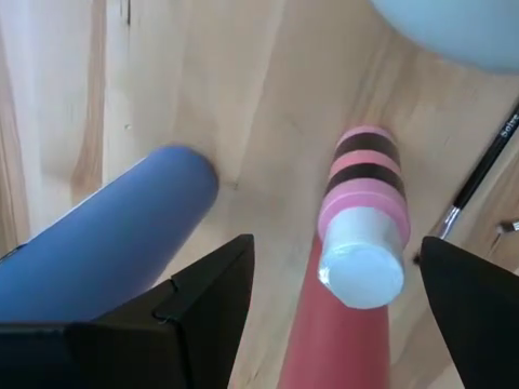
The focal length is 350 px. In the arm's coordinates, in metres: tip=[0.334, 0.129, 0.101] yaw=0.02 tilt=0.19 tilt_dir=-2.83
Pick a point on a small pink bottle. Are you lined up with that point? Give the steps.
Small pink bottle: at (361, 216)
Spot straight below the gripper: (339, 258)
Gap right in the image ≈ 0.005 m
Gap up in the image ≈ 0.011 m
Image right, in the arm's axes = (cos(yaw), sin(yaw)) = (cos(0.02), sin(0.02)) = (1.000, 0.020)
Image up, in the arm's axes = (-sin(yaw), cos(yaw)) = (-0.020, 1.000)
Move = gap right × image right + gap up × image up = 0.005 × (1.000, 0.020) + 0.011 × (-0.020, 1.000) = (0.005, 0.011) m
Goal = tip + move = (0.334, 0.129) + (0.005, 0.011) = (0.339, 0.140) m
Length of the move = √(0.005² + 0.011²) = 0.012 m
Lined up (within 0.02 m)? 0.012 < 0.02, so yes
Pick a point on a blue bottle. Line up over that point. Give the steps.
Blue bottle: at (98, 238)
Spot straight below the gripper: (339, 258)
Gap right in the image ≈ -0.094 m
Gap up in the image ≈ -0.007 m (as if seen from straight overhead; perspective puts the point's pixel above the landing spot)
Image right, in the arm's axes = (cos(yaw), sin(yaw)) = (cos(0.02), sin(0.02)) = (1.000, 0.020)
Image up, in the arm's axes = (-sin(yaw), cos(yaw)) = (-0.020, 1.000)
Move = gap right × image right + gap up × image up = -0.094 × (1.000, 0.020) + (-0.007) × (-0.020, 1.000) = (-0.094, -0.009) m
Goal = tip + move = (0.334, 0.129) + (-0.094, -0.009) = (0.240, 0.120) m
Length of the move = √((-0.094)² + (-0.009)²) = 0.094 m
Lined up before the move (within 0.02 m)? 0.094 ≥ 0.02, so no
